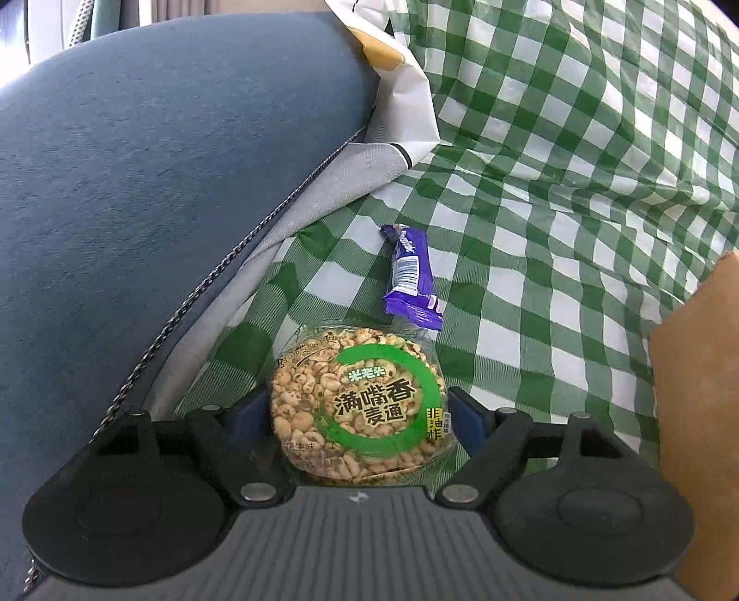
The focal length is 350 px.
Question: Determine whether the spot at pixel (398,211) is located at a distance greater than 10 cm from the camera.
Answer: yes

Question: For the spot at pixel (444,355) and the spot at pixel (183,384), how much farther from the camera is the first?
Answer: about 5.3 cm

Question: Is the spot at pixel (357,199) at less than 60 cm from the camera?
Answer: yes

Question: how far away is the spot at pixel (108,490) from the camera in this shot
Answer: about 5.0 cm

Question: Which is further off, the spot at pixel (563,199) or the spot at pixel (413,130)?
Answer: the spot at pixel (563,199)

